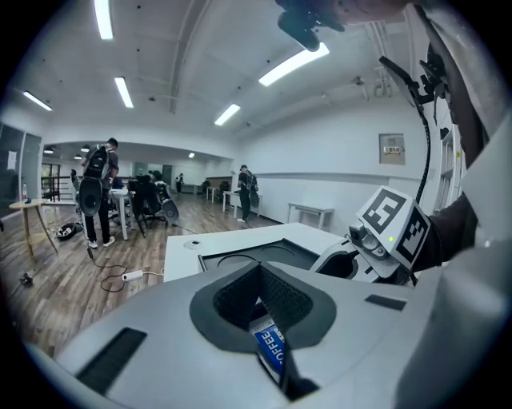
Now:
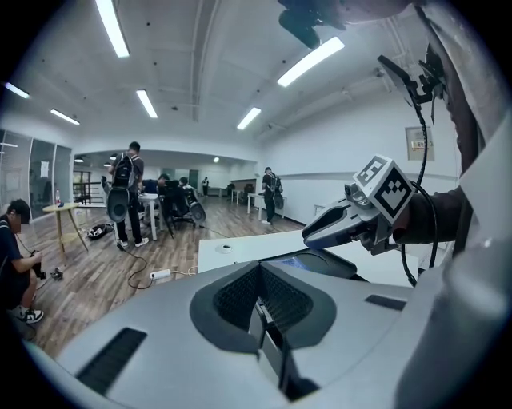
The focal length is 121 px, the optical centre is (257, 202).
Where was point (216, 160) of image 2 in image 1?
[191, 155]
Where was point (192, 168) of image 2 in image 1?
[166, 163]
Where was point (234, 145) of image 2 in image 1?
[210, 141]
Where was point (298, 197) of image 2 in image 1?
[274, 196]
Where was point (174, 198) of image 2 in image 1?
[145, 194]
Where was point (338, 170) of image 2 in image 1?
[314, 171]
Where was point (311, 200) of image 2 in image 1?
[286, 199]
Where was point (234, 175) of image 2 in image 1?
[209, 172]
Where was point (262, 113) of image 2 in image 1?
[241, 110]
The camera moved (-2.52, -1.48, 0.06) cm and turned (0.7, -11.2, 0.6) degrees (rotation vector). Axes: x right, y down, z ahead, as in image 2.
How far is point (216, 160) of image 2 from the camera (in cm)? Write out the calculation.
Same point in image 1: (191, 155)
Lens distortion: too large to triangulate
Depth by eye ≈ 535.7 cm
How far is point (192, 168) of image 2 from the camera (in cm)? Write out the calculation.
Same point in image 1: (166, 163)
Lens distortion: too large to triangulate
Depth by eye ≈ 492.5 cm
